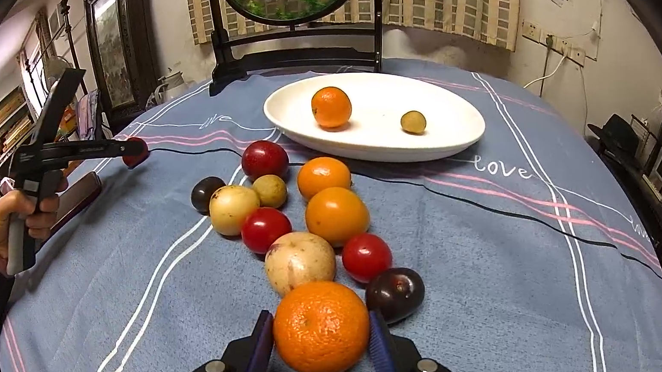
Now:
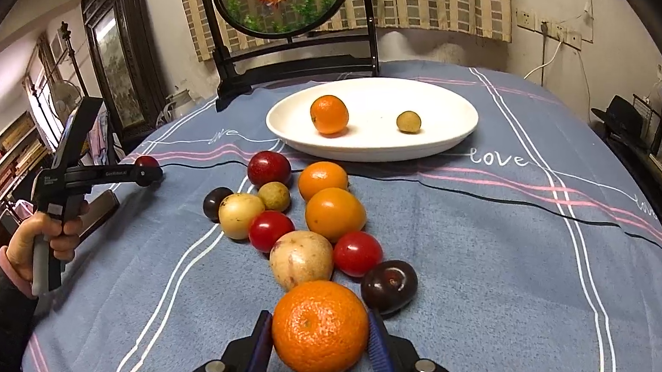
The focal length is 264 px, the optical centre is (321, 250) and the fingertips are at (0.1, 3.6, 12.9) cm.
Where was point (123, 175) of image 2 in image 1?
[100, 151]
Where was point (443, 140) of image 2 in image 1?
[451, 146]
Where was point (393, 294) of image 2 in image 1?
[399, 301]
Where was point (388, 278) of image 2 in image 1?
[394, 283]
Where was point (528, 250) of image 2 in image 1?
[529, 266]
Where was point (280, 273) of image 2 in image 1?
[278, 280]
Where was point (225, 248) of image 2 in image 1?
[214, 244]
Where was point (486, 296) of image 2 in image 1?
[490, 312]
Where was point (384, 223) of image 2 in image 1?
[386, 229]
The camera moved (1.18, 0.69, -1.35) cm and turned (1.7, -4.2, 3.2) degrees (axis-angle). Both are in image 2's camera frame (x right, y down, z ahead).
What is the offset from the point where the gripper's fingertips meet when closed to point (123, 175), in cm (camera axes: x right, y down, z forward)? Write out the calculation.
Match in image 1: (100, 151)
Lens distortion: too large to triangulate
Estimated depth ≈ 21.2 cm
Right of the camera ≈ -20.8 cm
Down from the camera ≈ -7.8 cm
From the fingertips = (right, down, depth) - fingertips = (-20.8, -7.8, 21.2) - (0.1, 3.6, 12.9) = (-20.9, -11.4, 8.3) cm
Between the fingers? no
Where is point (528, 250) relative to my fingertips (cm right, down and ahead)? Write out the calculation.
Match in image 1: (529, 266)
Lens distortion: too large to triangulate
Estimated depth ≈ 14.5 cm
Right of the camera ≈ 14.7 cm
Down from the camera ≈ 0.0 cm
From the fingertips = (right, down, depth) - fingertips = (14.7, 0.0, 14.5) - (0.1, 3.6, 12.9) = (14.6, -3.6, 1.6) cm
Between the fingers? no
